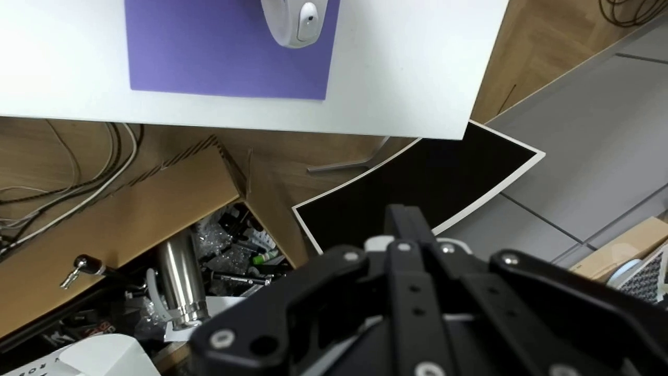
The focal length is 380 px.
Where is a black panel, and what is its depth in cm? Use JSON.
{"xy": [396, 183], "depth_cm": 135.3}
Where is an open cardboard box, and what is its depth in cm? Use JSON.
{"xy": [145, 203], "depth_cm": 95.8}
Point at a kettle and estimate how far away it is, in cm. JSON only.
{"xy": [287, 23], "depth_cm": 35.6}
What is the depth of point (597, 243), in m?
1.047
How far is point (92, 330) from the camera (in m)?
0.863
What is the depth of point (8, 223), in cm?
114.5
